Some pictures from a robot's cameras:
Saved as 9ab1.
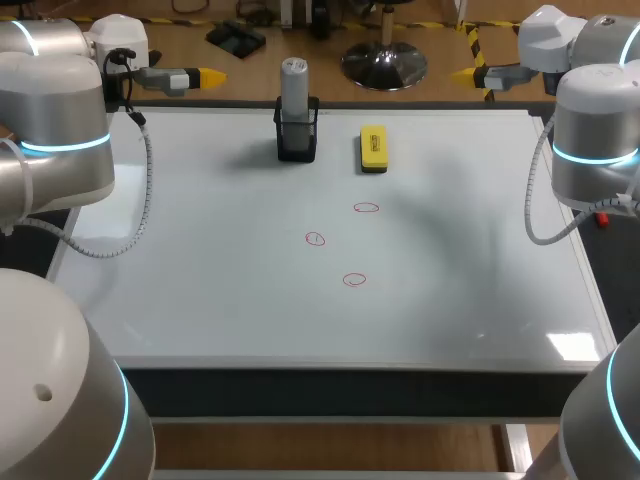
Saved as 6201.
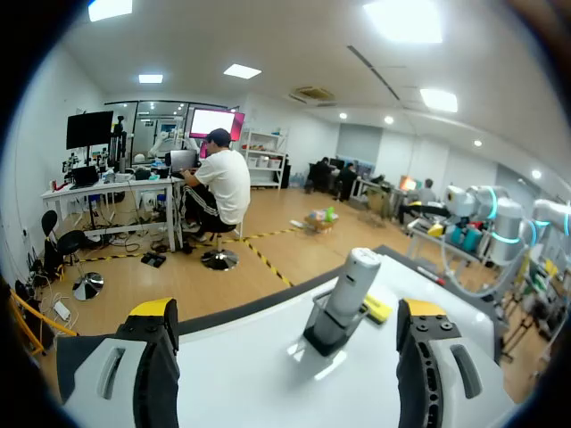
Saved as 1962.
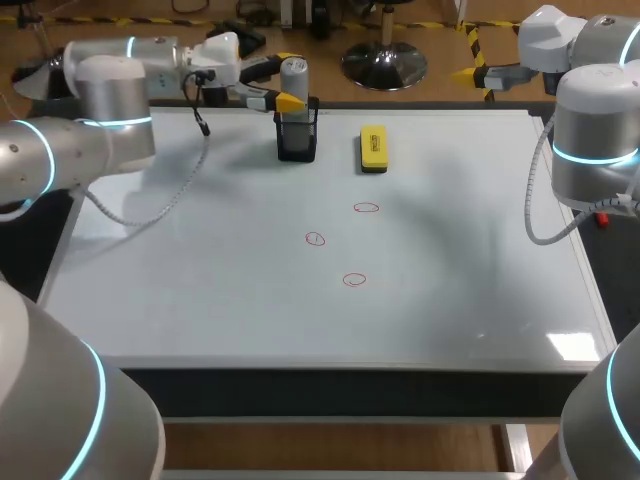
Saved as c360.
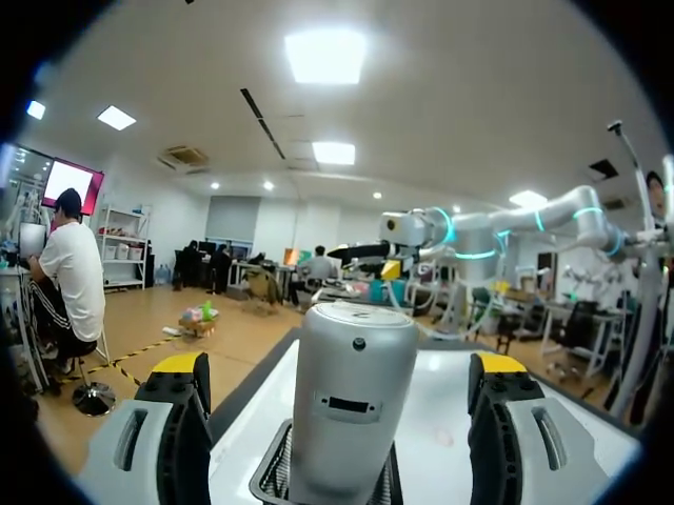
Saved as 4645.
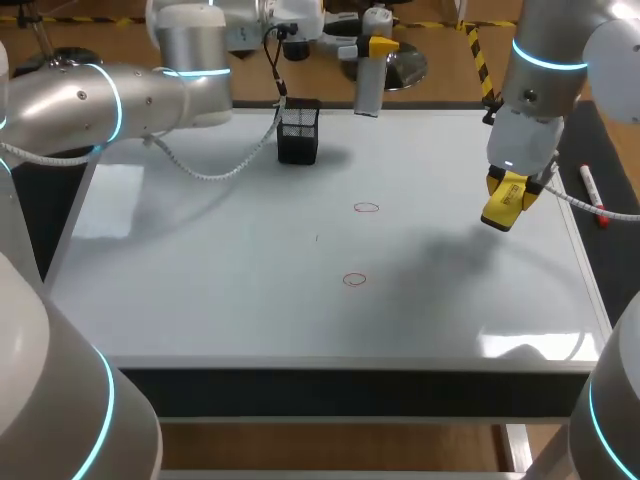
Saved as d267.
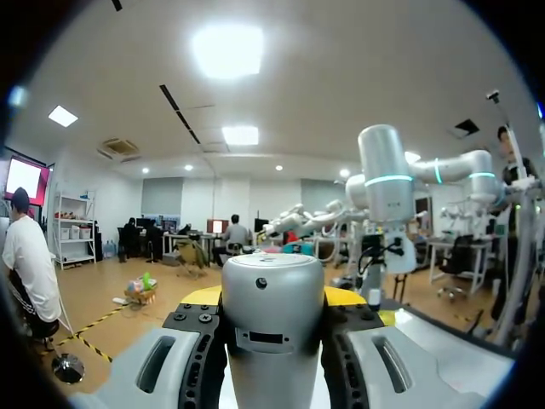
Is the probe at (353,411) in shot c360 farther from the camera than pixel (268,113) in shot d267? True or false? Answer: False.
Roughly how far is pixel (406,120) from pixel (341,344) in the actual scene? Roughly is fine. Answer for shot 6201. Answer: 4.7 metres.
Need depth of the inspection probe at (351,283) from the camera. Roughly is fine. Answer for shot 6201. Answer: 0.2 metres.
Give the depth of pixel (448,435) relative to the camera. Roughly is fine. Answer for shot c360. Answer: 0.2 metres.
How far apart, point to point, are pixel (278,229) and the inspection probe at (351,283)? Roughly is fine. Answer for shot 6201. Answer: 2.4 metres.
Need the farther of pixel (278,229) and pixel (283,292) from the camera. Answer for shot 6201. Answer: Pixel (278,229).
